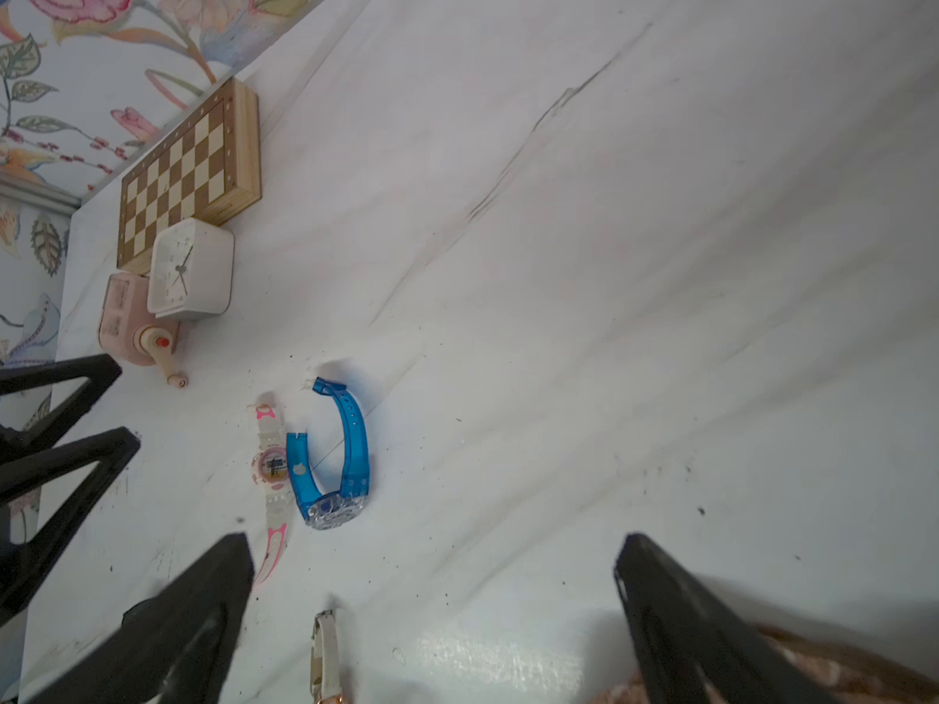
After a vertical flip of this frame, where would the pink watch @ 271,469 appear: left or right?
Answer: Left
Suppose the pink watch @ 271,469 gets nudged to the right in the picture; would it end up more centred?
Answer: Yes
